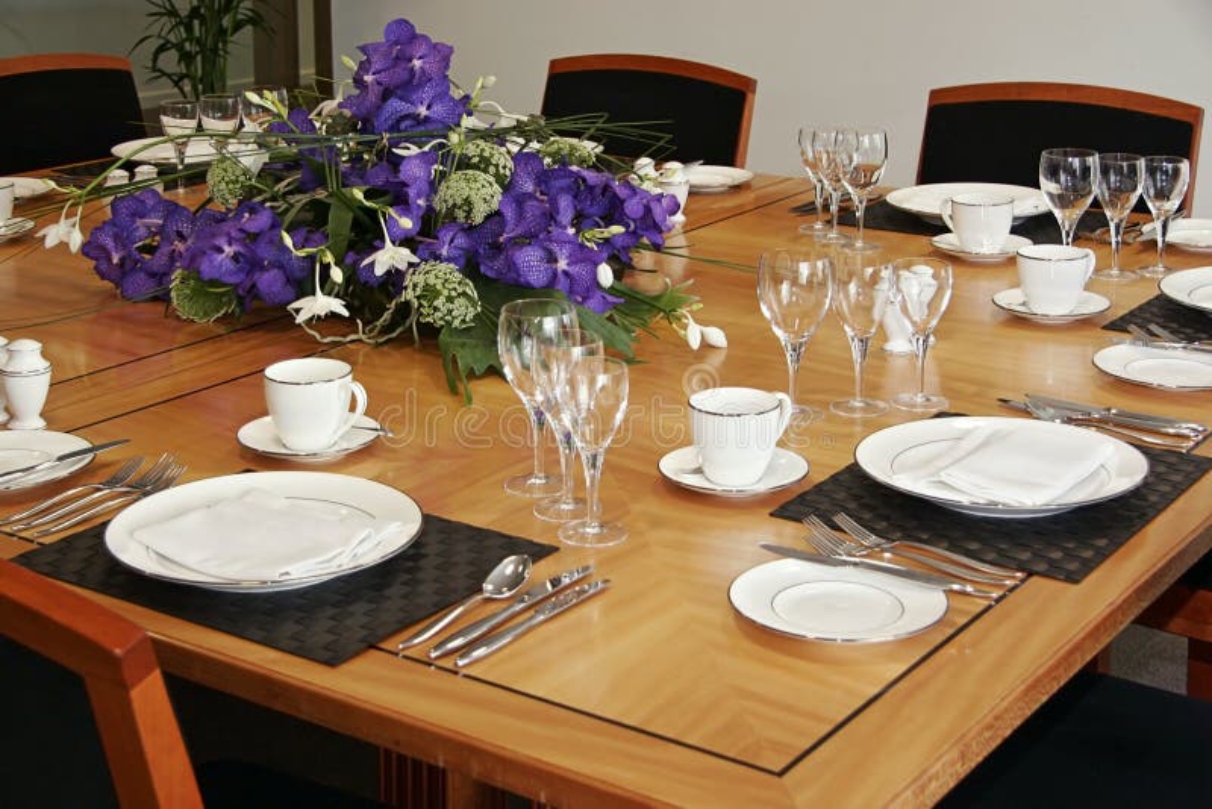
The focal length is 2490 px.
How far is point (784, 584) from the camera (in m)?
1.96
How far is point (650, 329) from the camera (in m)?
2.69
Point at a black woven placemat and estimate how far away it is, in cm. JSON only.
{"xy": [314, 606], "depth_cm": 194.5}
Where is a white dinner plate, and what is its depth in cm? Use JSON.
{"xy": [274, 484], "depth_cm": 215.8}
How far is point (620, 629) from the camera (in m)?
1.90
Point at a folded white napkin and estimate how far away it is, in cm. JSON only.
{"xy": [265, 538], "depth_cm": 202.4}
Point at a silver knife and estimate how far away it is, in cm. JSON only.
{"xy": [880, 567], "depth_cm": 195.6}
